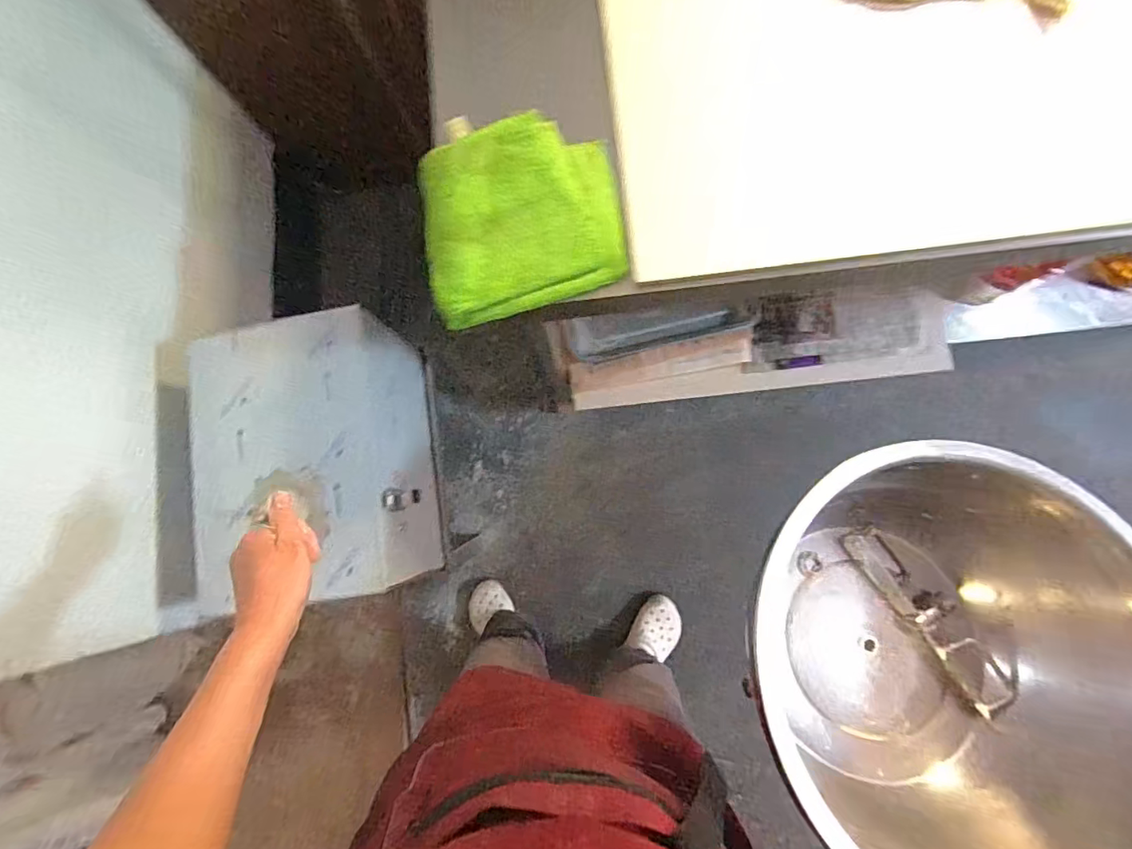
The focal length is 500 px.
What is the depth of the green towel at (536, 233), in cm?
53.7
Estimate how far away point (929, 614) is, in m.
0.57
